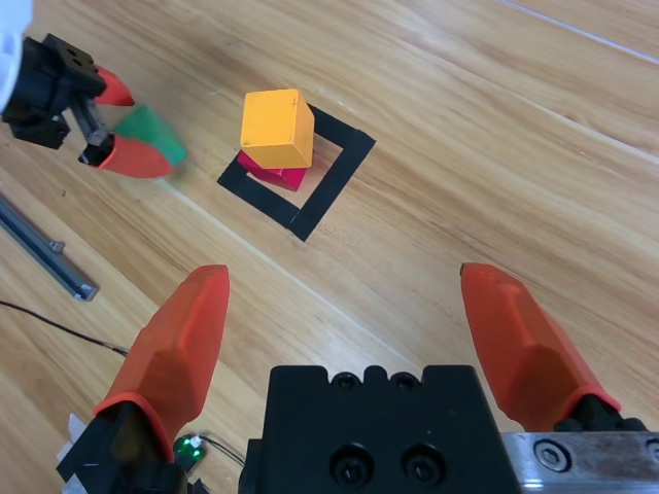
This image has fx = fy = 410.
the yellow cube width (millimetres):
51
